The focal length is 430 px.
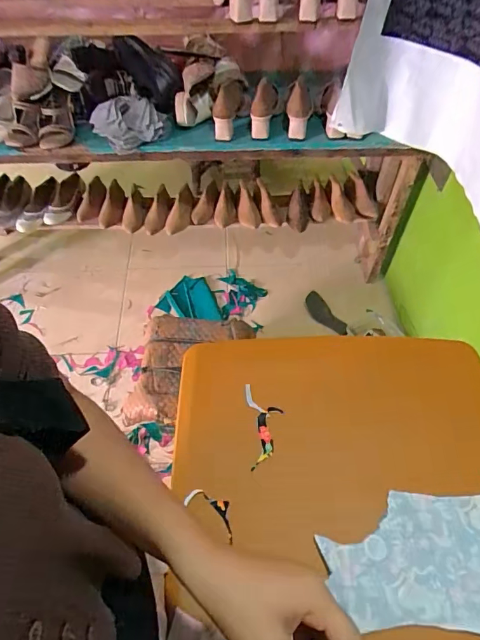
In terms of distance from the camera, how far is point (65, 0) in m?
1.14

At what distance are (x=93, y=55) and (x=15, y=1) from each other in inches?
8.12

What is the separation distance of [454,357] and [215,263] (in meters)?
1.09

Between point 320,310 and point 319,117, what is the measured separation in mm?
607

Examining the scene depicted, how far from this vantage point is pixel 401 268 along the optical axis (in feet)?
4.89

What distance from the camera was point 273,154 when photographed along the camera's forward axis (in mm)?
1200

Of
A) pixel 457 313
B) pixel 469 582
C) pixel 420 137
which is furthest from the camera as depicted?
pixel 457 313

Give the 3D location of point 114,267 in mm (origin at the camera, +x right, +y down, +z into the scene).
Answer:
(-502, -210, 1730)

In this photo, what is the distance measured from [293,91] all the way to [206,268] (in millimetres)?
732

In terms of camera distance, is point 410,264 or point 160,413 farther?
point 410,264

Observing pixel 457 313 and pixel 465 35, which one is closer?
pixel 465 35

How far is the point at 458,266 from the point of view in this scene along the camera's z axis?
1.33 metres

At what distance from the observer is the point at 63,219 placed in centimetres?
149.3

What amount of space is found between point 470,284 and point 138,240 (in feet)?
4.03

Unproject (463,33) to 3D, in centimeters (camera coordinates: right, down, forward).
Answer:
(50.5, -64.6, 97.7)

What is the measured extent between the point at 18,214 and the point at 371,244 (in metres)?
1.22

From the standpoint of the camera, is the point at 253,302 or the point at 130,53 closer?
the point at 130,53

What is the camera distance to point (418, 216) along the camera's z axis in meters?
1.35

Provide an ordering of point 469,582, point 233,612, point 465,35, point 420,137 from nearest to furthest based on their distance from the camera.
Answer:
1. point 233,612
2. point 469,582
3. point 465,35
4. point 420,137

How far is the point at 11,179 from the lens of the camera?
155.6cm

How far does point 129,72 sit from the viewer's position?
123.3 centimetres

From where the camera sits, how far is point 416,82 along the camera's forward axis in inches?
42.72

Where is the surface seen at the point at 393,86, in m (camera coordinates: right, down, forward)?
(0.397, -0.602, 1.116)
